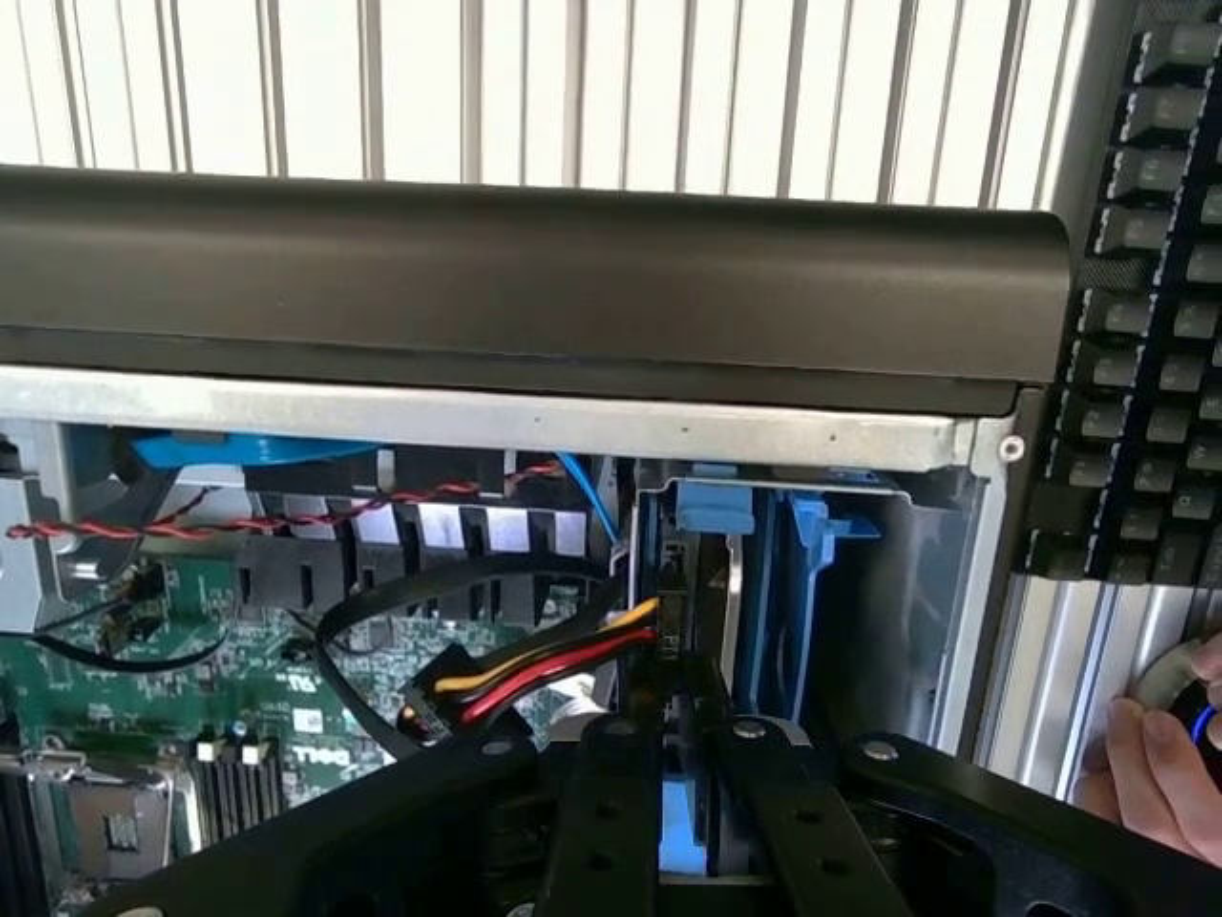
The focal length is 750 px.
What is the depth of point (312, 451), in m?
0.160
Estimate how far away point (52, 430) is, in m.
0.157
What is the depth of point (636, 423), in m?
0.144
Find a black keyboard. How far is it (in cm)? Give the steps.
Pixel: (1127, 495)
Edges: (1122, 83), (1122, 581)
Apparent size = 581 - 83 = 498 px
Real size ≈ 18.3 cm
Distance = focal length · real size / apparent size = 750 · 18.3 / 498 = 27.6 cm
